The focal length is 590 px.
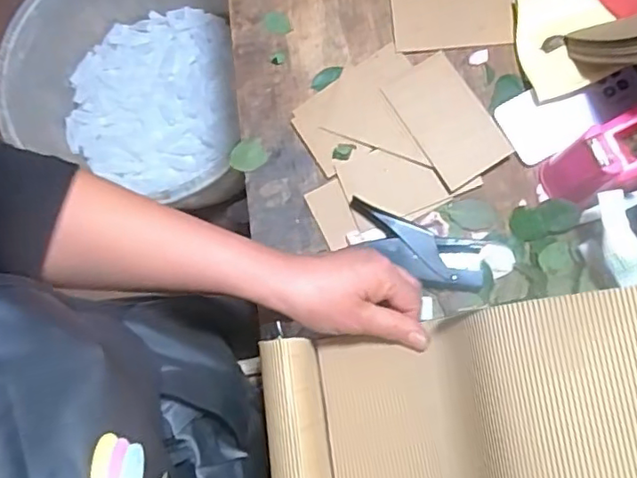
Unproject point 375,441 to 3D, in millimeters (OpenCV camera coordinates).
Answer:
(48, 165, 484)

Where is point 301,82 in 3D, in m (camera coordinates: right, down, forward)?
(-0.018, -0.172, 0.642)

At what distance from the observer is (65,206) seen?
0.41 m

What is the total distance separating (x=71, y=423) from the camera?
10.07 inches

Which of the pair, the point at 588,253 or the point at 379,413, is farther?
the point at 588,253

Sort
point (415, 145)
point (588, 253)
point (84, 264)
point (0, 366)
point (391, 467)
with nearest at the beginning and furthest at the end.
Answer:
point (0, 366)
point (84, 264)
point (391, 467)
point (588, 253)
point (415, 145)

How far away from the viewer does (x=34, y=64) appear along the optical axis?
4.140 ft

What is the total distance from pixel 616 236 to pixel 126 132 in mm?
1098

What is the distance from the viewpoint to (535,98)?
59.0cm

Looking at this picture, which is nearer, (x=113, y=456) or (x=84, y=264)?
(x=113, y=456)

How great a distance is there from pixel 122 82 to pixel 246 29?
76.1 cm

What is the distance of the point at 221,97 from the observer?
4.269 feet

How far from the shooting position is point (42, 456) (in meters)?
0.25

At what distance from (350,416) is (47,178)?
0.29 meters

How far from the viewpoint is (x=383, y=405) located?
48.4cm

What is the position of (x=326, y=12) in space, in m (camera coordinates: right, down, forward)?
(0.011, -0.256, 0.654)

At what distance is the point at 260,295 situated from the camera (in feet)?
1.44

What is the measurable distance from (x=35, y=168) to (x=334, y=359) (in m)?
0.26

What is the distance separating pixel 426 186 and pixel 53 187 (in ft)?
1.11

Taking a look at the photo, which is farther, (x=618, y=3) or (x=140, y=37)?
(x=140, y=37)

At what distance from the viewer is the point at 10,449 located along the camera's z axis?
23.8 centimetres

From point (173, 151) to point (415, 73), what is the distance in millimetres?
791

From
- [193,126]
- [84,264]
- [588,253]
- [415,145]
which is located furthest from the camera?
[193,126]
